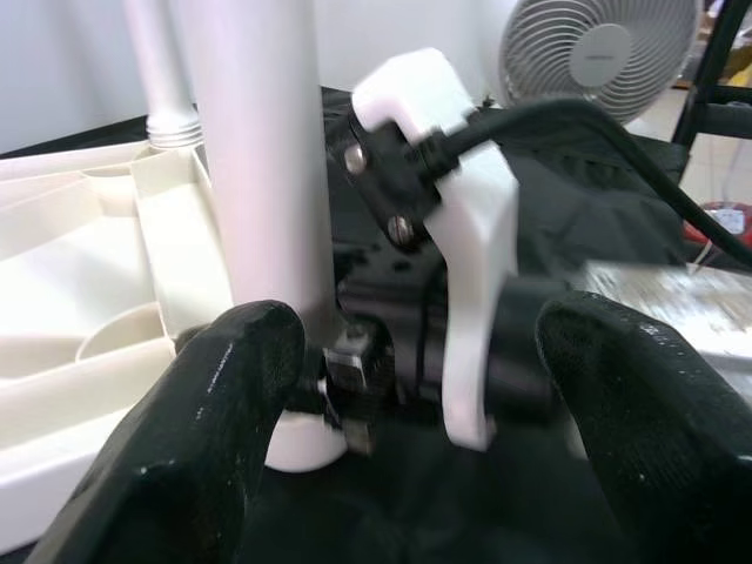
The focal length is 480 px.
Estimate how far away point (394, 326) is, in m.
0.131
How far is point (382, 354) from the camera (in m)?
0.133
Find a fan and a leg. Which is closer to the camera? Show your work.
Fan: at (599, 52), depth ≈ 49.9 cm
Leg: at (254, 154), depth ≈ 12.1 cm
Depths: 12.1 < 49.9
Closer to the camera: leg
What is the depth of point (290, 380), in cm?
9.7
